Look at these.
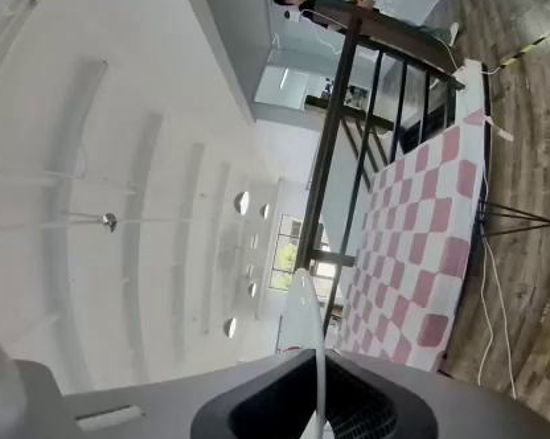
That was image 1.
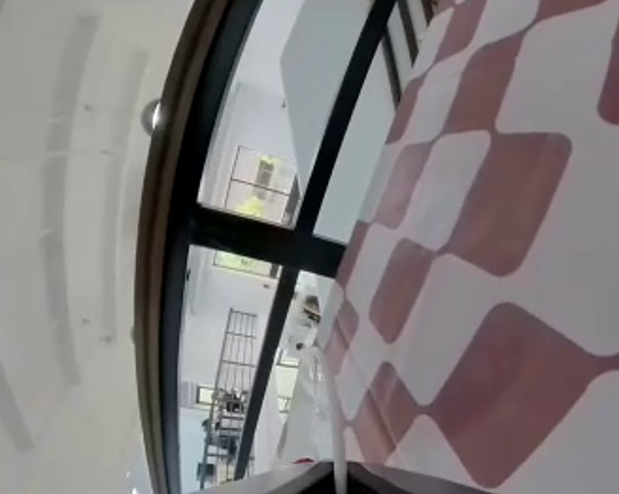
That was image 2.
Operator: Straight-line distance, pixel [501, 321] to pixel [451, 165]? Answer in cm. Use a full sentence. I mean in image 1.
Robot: The direct distance between pixel [501, 321] and pixel [451, 165] works out to 93 cm.
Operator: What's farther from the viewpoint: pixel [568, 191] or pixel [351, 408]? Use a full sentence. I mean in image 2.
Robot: Seen from the camera, of pixel [568, 191] and pixel [351, 408] the further one is pixel [351, 408].
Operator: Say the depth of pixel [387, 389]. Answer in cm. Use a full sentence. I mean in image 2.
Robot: The camera depth at pixel [387, 389] is 20 cm.
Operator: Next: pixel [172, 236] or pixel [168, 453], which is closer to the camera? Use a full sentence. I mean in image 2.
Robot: Measured from the camera, the closer of pixel [172, 236] and pixel [168, 453] is pixel [172, 236].
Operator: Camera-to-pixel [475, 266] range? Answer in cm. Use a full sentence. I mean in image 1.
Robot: Along the camera's viewing axis, pixel [475, 266] is 78 cm out.
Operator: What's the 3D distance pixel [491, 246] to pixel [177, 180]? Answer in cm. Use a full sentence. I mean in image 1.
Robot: The vector from pixel [491, 246] to pixel [177, 180] has a length of 474 cm.
